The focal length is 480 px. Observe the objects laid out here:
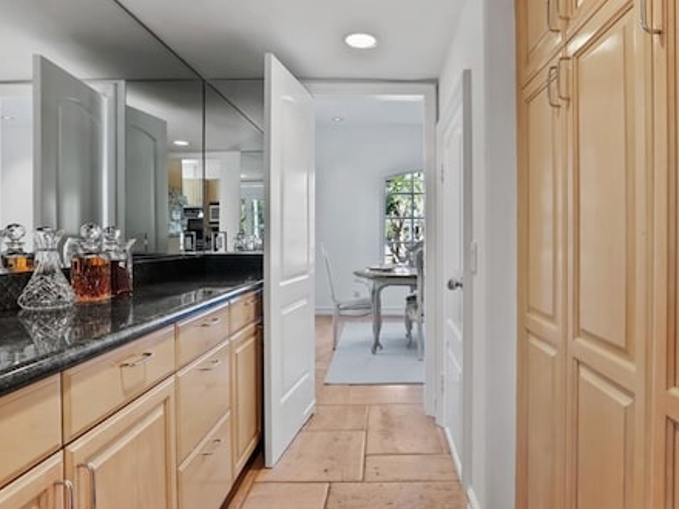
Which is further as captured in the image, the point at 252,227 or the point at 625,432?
the point at 252,227

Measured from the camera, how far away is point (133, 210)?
7.79 feet

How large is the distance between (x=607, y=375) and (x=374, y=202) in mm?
5658

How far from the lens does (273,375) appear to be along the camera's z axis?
2.41 m

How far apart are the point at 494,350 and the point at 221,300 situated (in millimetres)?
1047

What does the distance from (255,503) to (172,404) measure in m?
0.84

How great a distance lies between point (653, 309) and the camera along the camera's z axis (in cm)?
84

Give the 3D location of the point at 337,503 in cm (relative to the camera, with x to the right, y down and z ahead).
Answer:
(0, 103, 206)

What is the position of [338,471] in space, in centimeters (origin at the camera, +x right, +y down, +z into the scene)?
(1, 102, 232)

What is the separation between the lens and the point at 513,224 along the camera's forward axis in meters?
1.62

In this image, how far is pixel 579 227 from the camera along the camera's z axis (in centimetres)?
116

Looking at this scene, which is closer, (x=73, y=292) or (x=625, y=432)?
(x=625, y=432)

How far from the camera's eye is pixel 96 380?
1.14m

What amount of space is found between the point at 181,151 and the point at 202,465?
68.1 inches

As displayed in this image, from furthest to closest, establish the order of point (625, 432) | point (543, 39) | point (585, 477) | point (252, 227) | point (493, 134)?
point (252, 227)
point (493, 134)
point (543, 39)
point (585, 477)
point (625, 432)

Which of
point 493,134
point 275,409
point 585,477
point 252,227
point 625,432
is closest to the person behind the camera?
point 625,432

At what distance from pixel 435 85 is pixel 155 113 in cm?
164

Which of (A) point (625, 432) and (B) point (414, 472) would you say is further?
(B) point (414, 472)

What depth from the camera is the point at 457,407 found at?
2231 millimetres

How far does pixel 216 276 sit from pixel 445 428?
1595 millimetres

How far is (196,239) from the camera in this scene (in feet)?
9.98

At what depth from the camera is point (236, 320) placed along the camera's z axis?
2179 mm

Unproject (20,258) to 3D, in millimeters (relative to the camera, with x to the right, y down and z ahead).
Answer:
(-1011, 9, 1668)
